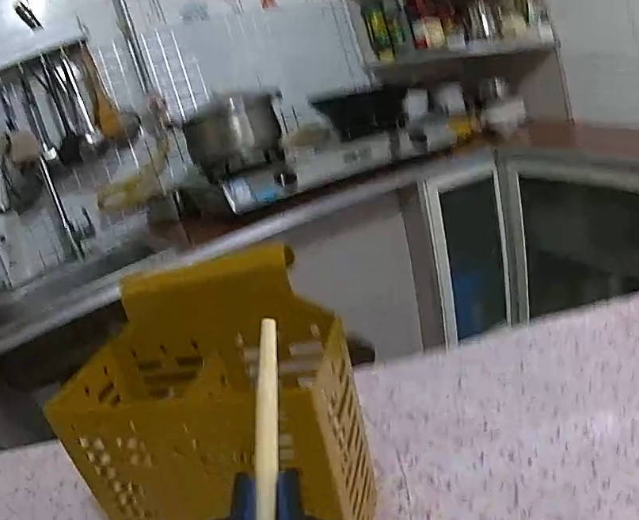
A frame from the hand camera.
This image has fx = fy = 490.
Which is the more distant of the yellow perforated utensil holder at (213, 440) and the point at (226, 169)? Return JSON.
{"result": "point at (226, 169)"}
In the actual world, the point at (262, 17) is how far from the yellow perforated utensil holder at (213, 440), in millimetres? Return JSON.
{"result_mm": 1650}
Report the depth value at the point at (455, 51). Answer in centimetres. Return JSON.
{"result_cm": 156.1}
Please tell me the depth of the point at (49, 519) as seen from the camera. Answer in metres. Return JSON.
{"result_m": 0.302}
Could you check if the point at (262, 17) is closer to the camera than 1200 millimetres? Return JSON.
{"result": false}
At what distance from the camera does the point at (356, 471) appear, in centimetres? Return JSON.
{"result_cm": 23.3}
